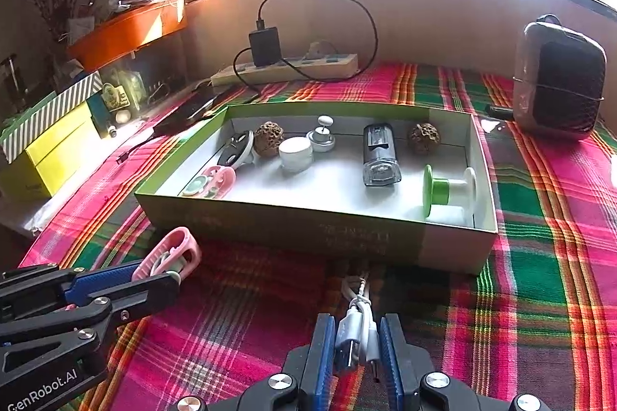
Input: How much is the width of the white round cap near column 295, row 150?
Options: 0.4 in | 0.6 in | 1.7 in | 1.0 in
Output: 1.0 in
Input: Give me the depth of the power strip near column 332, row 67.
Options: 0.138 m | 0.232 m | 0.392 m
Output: 0.392 m
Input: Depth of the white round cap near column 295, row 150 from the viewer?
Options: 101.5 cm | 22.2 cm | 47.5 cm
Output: 22.2 cm
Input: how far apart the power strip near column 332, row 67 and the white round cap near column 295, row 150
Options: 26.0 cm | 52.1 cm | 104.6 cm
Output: 26.0 cm
